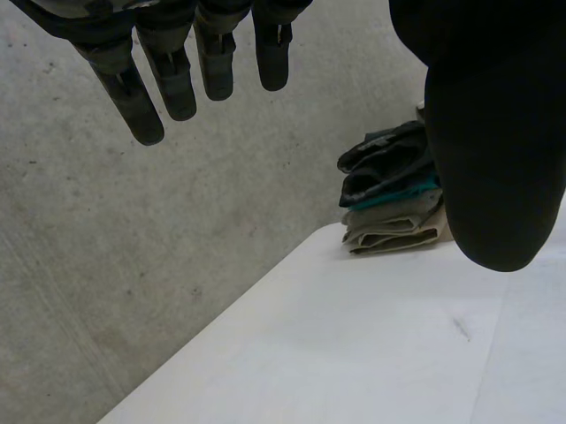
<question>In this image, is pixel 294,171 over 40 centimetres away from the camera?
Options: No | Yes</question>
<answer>Yes</answer>
